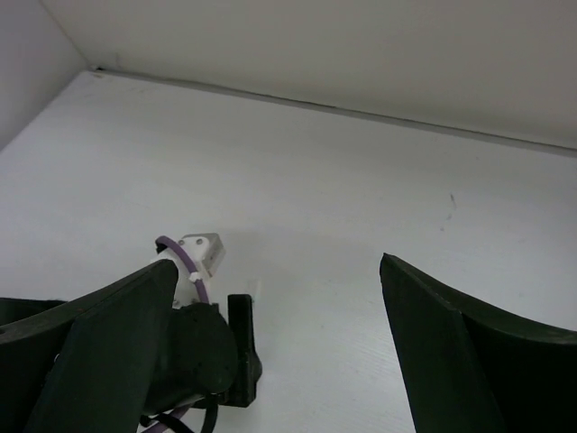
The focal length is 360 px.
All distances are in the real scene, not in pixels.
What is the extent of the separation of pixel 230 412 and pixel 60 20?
0.850 meters

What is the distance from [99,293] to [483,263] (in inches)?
17.53

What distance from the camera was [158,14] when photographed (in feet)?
2.060

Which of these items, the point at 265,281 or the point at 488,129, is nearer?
the point at 265,281

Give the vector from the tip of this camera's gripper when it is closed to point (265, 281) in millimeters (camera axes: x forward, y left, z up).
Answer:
(321, 27, -64)

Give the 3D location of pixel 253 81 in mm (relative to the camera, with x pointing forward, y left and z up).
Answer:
(668, 68, 258)

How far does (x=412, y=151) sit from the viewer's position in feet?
1.784

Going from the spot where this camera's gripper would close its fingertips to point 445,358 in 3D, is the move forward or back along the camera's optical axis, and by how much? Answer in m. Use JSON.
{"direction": "back", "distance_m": 0.061}

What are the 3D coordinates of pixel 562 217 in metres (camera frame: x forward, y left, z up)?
(0.451, -0.349, 0.001)

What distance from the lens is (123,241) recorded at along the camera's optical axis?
0.541 meters

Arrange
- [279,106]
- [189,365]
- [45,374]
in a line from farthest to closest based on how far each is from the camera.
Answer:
[279,106]
[189,365]
[45,374]

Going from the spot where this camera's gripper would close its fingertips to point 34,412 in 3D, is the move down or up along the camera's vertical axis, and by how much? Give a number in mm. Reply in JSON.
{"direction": "down", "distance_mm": 18}

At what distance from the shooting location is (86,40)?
776 mm

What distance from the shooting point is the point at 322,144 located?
0.580 metres

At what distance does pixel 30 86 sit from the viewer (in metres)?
0.761

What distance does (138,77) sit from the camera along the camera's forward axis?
2.545 feet

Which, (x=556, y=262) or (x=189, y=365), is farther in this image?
(x=556, y=262)

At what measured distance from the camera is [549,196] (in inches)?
18.46

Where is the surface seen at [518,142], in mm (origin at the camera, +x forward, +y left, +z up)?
(524, -340, 114)

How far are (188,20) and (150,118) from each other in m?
0.193

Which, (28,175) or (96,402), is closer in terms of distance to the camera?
(96,402)

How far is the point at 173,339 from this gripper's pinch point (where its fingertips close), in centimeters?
8.7

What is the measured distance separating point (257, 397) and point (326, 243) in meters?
0.208

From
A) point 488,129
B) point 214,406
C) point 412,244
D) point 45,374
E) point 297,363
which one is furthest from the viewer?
point 488,129

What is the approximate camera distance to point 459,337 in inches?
3.20

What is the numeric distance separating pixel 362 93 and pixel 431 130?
4.97 inches

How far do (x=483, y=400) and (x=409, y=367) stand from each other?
1.81 inches
